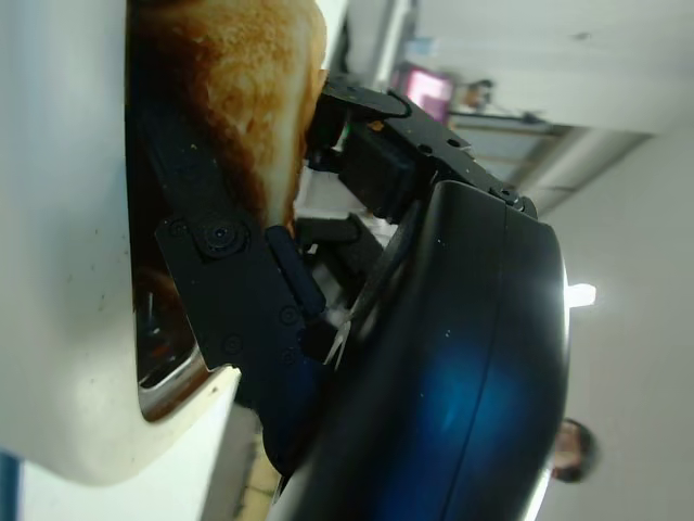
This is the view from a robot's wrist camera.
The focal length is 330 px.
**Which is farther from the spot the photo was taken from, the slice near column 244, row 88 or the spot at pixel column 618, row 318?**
the spot at pixel column 618, row 318

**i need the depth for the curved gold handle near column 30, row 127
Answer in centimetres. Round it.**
I don't see the curved gold handle anywhere in the frame.

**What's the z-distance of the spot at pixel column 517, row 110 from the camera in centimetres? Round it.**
~279 centimeters

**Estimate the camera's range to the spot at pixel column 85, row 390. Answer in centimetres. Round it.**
~8 centimeters

